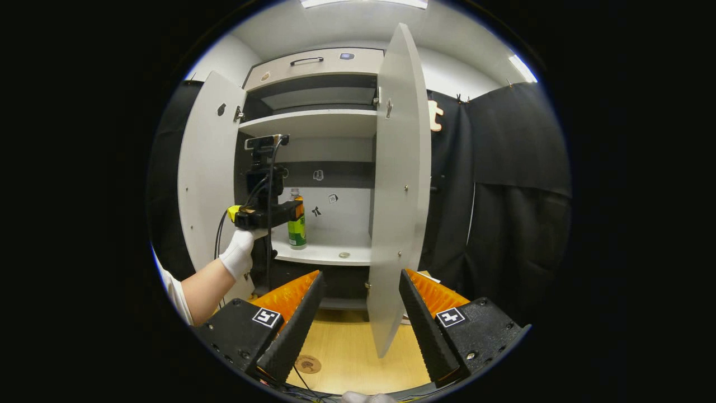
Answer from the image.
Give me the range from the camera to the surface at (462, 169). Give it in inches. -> 37 in
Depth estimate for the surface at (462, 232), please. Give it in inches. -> 41 in
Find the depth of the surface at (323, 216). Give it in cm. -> 80 cm
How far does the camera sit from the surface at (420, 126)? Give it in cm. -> 18 cm
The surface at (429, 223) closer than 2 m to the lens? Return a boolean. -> true
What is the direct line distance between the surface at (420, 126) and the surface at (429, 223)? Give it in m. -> 0.95 m
